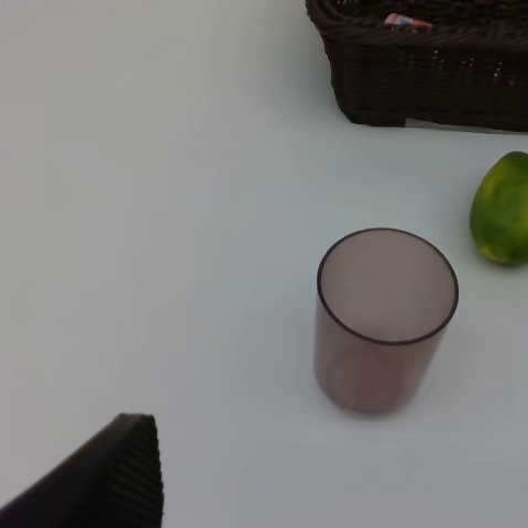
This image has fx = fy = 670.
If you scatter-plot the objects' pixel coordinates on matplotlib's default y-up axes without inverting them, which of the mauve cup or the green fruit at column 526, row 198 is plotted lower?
The green fruit
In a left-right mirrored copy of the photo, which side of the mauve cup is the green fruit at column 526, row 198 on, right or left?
Left
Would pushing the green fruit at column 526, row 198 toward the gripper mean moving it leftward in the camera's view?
Yes
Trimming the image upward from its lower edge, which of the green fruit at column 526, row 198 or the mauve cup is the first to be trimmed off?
The mauve cup
